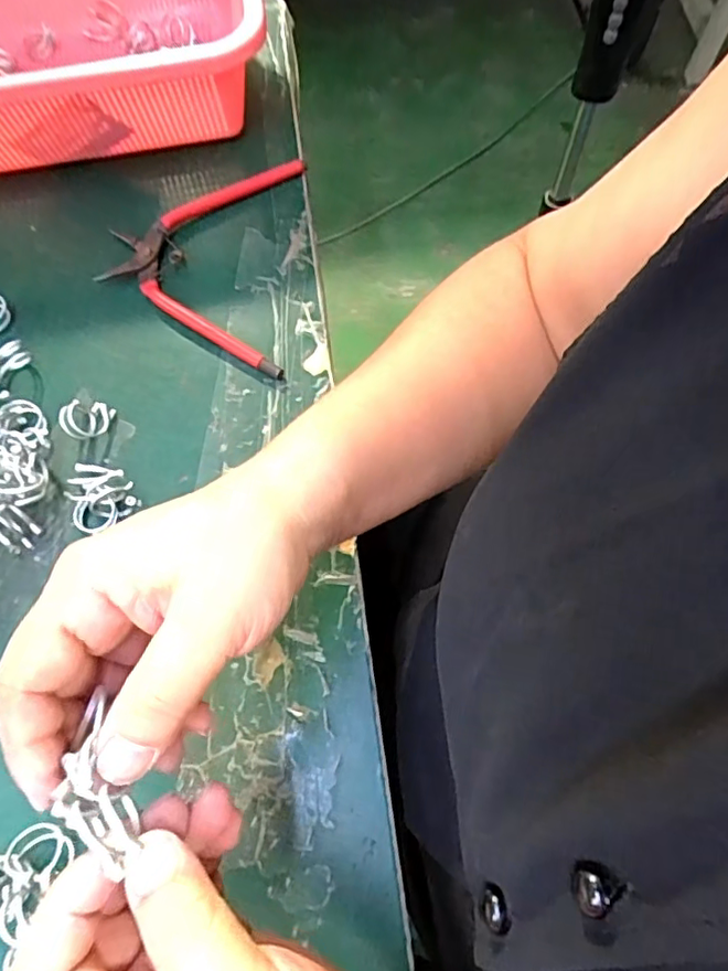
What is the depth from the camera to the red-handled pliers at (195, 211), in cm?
38.0
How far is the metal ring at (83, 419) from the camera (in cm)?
34.3
